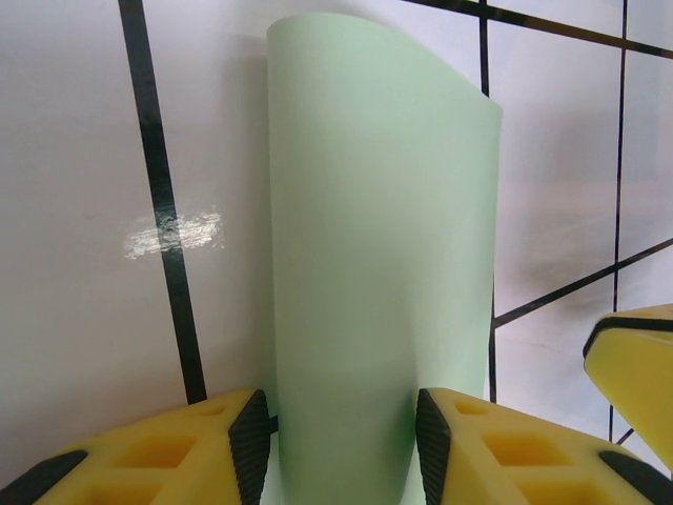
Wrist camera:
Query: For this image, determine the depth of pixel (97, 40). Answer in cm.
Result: Pixel (97, 40) sits about 6.9 centimetres away.
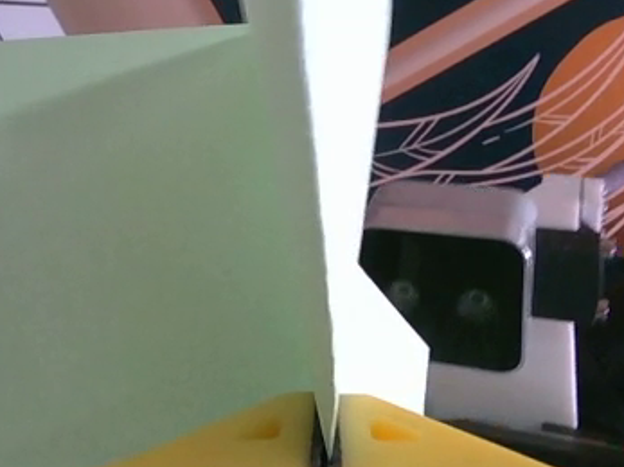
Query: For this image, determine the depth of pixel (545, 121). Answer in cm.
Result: Pixel (545, 121) sits about 64.2 centimetres away.
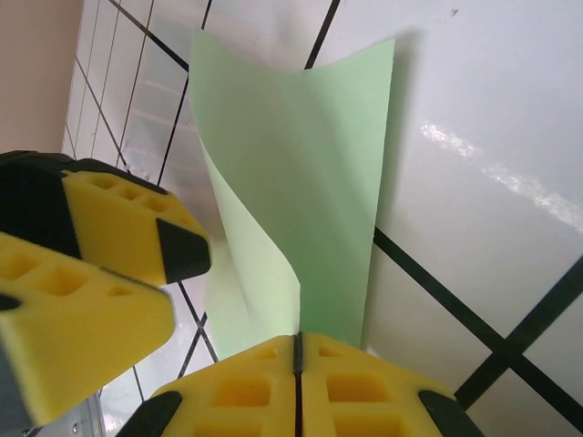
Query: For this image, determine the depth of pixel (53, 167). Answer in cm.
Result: Pixel (53, 167) sits about 13.9 centimetres away.
